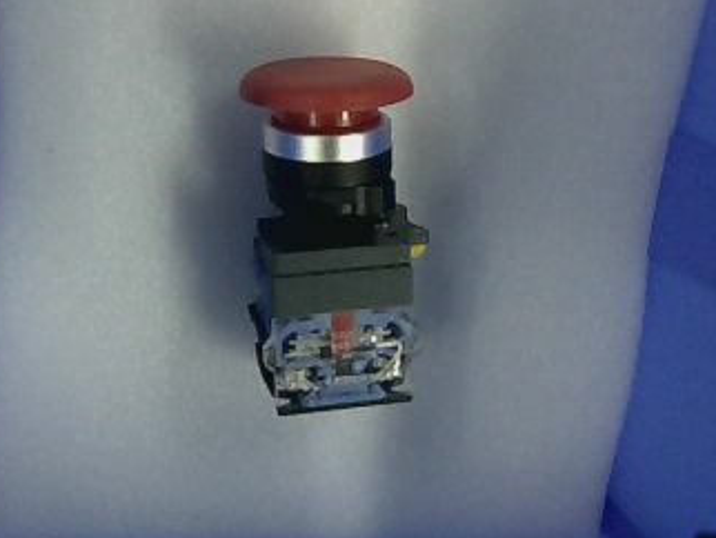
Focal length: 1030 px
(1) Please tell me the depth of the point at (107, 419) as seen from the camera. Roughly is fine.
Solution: roughly 10in
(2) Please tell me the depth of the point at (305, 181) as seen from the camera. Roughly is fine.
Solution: roughly 9in
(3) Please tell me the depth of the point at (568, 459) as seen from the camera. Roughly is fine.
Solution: roughly 12in
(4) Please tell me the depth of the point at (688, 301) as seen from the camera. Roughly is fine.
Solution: roughly 11in
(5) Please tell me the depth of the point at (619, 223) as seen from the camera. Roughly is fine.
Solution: roughly 11in
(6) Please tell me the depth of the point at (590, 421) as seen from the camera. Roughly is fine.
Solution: roughly 12in
